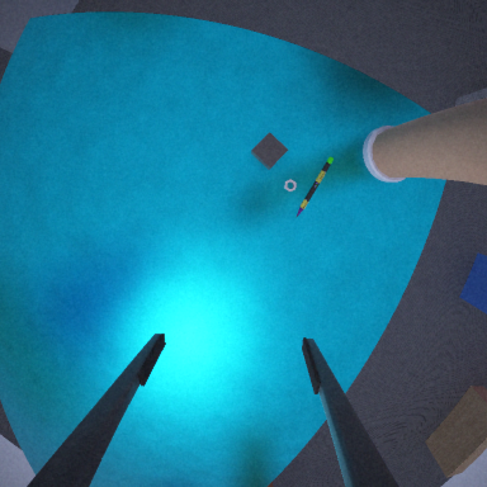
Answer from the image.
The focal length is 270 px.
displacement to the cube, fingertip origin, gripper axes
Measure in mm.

right: 33, up: 132, forward: 233

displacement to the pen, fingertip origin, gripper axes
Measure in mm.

right: 102, up: 87, forward: 261

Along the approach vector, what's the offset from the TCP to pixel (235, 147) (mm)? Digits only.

267

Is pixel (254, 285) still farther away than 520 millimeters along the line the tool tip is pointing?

No

